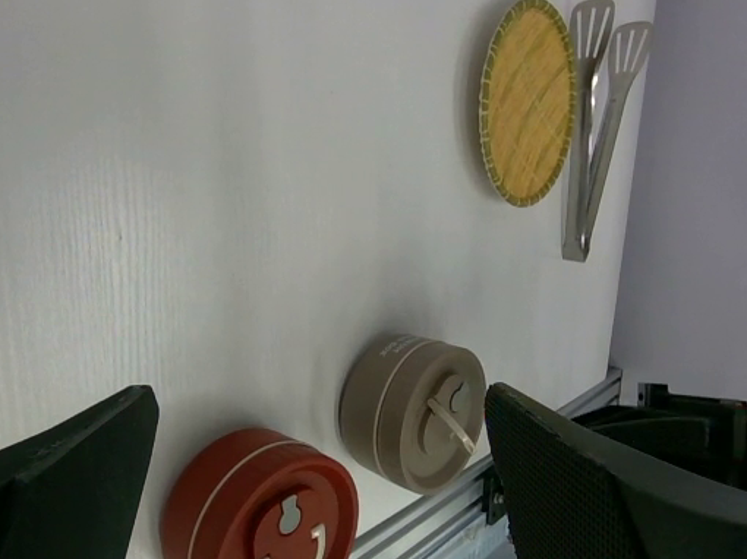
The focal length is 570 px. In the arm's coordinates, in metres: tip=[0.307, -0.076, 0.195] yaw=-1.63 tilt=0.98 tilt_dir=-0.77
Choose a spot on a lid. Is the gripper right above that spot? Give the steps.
Lid: at (261, 511)
Going straight down, the gripper lands at: (63, 314)
Offset right in the image ~ 0.080 m
Offset up in the image ~ -0.115 m
Image right, in the arm's axes = (cos(yaw), sin(yaw)) = (cos(-1.63), sin(-1.63)) = (-0.059, -0.998)
Image up, in the arm's axes = (-sin(yaw), cos(yaw)) = (0.998, -0.059)
Move = offset right * image right + offset up * image up = 0.080 * (-0.059, -0.998) + (-0.115) * (0.998, -0.059) = (-0.119, -0.073) m
New position = tip + move = (0.307, -0.076) + (-0.119, -0.073) = (0.188, -0.149) m
Length of the move = sqrt((-0.119)**2 + (-0.073)**2) = 0.140 m
Lined up (within 0.02 m)? 0.140 >= 0.02, so no
